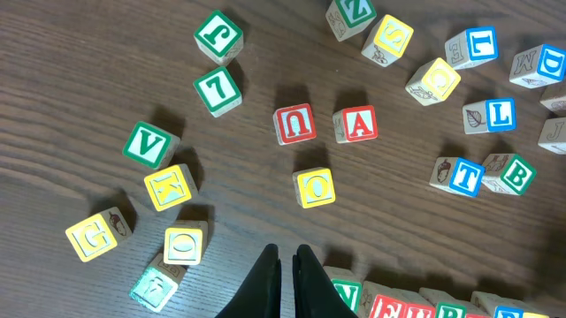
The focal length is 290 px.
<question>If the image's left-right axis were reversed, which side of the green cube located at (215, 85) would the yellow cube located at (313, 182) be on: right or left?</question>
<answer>Left</answer>
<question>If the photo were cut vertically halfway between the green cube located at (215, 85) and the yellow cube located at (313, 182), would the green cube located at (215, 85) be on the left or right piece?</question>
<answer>Left</answer>
